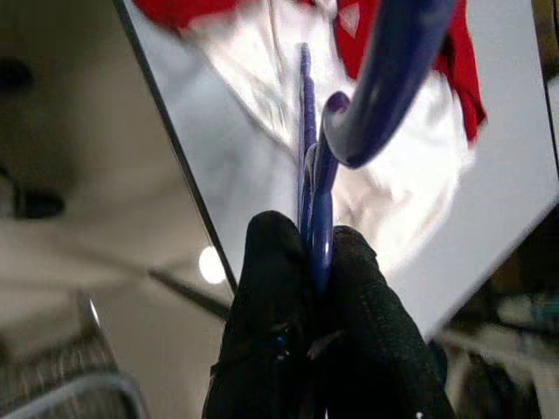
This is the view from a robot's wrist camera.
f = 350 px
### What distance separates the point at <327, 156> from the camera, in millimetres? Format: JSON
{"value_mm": 66}

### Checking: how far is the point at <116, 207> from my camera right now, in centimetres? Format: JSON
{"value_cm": 89.1}

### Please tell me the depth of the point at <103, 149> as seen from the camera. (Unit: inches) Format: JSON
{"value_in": 34.5}

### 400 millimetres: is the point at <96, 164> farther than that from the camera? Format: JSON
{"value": true}

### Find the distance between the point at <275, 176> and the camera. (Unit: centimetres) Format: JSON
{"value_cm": 34.3}

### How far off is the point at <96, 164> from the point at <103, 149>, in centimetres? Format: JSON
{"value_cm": 4.1}

